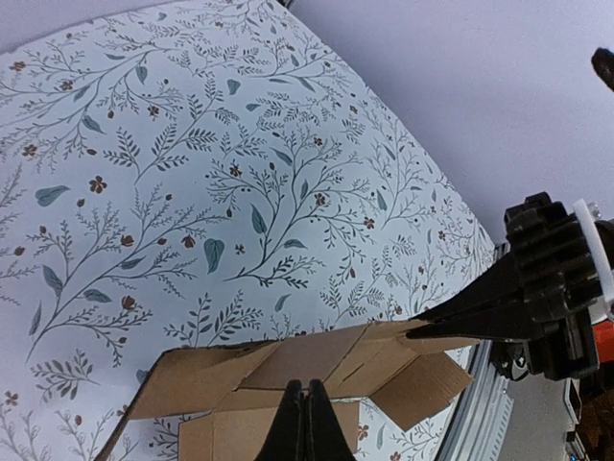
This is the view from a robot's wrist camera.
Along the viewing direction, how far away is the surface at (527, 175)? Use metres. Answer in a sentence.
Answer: The surface at (527, 175) is at a depth of 0.528m.
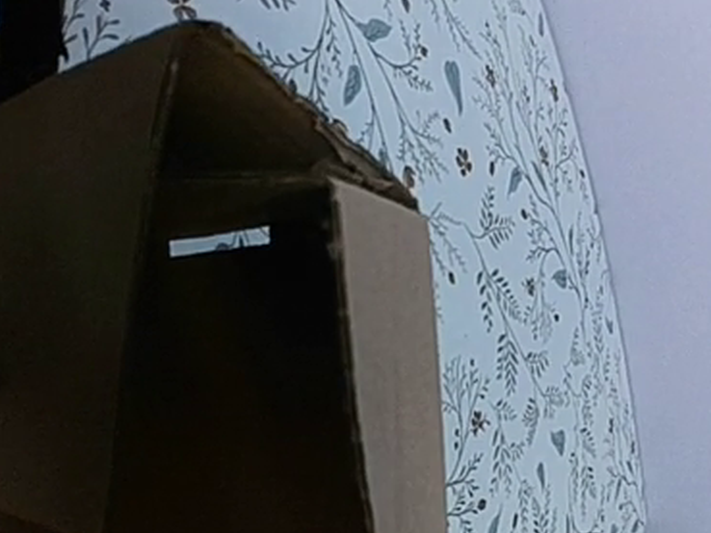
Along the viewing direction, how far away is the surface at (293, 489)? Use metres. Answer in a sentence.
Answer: The surface at (293, 489) is at a depth of 0.123m.
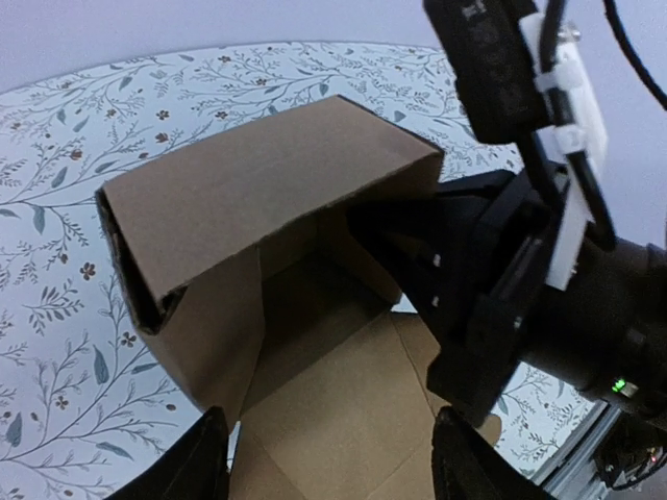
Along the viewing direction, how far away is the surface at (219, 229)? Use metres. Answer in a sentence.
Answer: The surface at (219, 229) is at a depth of 0.094m.
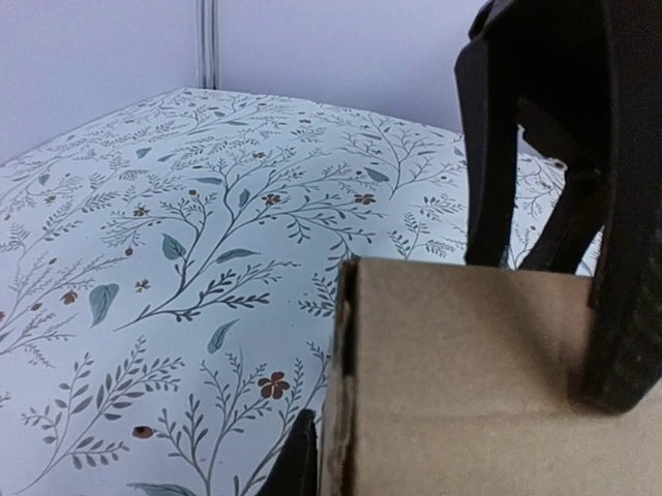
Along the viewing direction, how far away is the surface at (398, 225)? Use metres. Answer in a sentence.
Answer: The surface at (398, 225) is at a depth of 0.259m.
